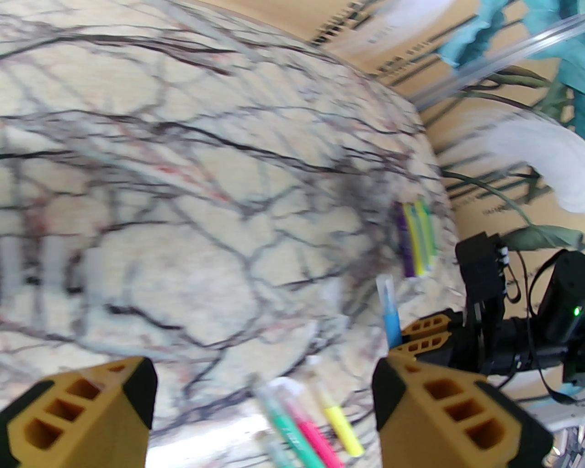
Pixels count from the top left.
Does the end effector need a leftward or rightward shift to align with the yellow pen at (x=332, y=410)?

right

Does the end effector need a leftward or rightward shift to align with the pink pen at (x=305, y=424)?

right

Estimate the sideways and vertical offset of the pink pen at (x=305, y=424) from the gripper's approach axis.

right 4.3 centimeters; down 17.7 centimeters

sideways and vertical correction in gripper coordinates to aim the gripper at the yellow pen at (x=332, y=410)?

right 7.3 centimeters; down 19.0 centimeters

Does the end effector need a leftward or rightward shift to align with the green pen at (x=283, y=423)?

right

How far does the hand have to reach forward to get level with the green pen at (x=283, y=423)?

5.2 centimeters

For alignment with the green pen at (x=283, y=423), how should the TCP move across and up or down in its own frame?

right 2.3 centimeters; down 16.2 centimeters

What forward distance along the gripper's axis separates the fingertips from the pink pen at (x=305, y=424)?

5.6 centimeters

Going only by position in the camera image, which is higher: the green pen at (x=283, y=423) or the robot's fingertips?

the robot's fingertips

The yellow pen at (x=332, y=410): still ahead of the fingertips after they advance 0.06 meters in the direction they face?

yes

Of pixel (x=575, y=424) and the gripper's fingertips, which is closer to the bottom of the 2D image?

pixel (x=575, y=424)

